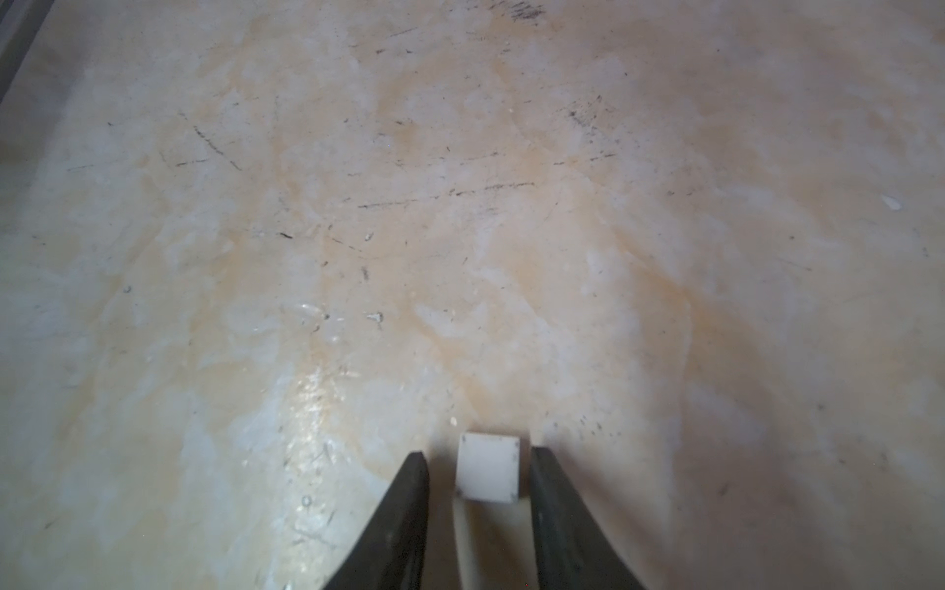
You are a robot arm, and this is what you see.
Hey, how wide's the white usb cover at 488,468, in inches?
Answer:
0.7 inches wide.
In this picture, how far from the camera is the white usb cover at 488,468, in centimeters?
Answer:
Depth: 9.7 centimeters.
